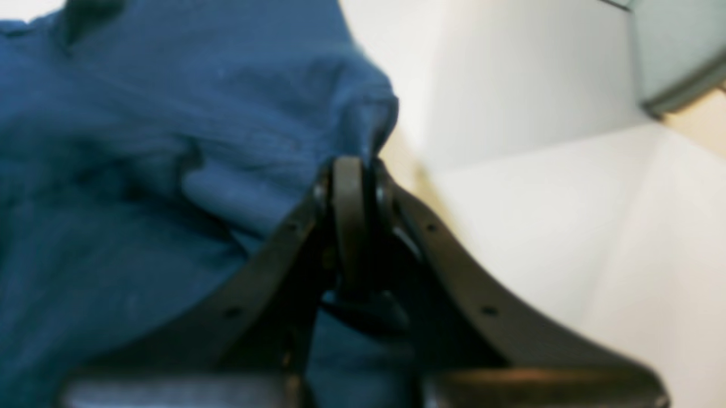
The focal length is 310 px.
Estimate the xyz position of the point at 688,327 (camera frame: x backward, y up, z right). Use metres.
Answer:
(-0.187, -0.076, 0.200)

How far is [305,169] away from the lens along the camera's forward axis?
149 millimetres

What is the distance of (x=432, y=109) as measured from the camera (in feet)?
0.659

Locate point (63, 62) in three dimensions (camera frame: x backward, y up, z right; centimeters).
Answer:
(-15.3, 7.1, -15.1)

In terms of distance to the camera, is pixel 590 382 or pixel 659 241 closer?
pixel 590 382

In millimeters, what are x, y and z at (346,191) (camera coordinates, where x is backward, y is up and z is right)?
(-100, 4, -6)

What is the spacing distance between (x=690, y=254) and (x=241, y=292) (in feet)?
0.918

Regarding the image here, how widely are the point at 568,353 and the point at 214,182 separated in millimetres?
143

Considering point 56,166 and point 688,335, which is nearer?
point 56,166

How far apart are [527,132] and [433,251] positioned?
17.4 cm

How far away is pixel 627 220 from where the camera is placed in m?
0.201

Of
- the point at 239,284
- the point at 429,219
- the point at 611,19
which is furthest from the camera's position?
the point at 611,19

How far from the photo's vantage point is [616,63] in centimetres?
24.1

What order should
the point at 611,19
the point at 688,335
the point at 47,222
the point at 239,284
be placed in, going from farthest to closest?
the point at 611,19 → the point at 688,335 → the point at 47,222 → the point at 239,284

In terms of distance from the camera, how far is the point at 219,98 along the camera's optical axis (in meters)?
0.158

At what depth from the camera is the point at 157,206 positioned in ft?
0.464

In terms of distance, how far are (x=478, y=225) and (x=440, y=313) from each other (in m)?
0.127

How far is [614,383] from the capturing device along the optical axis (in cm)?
3.7

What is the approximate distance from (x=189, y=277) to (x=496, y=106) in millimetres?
206

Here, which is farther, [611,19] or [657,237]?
[611,19]

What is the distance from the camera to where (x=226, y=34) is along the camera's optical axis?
0.170 meters

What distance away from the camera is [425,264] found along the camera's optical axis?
0.236 ft
